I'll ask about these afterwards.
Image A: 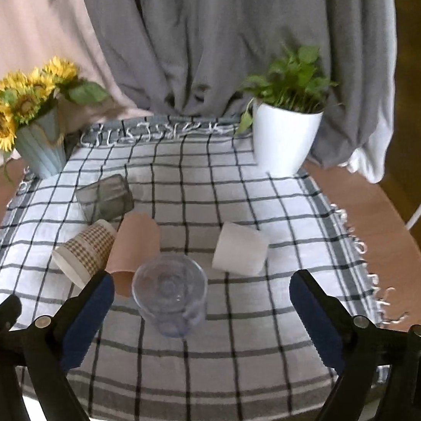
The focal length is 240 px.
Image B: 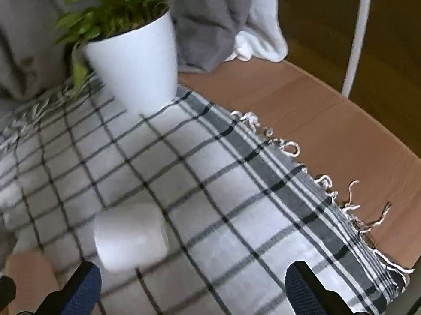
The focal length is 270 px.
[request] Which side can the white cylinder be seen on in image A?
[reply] right
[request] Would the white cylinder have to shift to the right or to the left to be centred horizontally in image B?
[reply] right
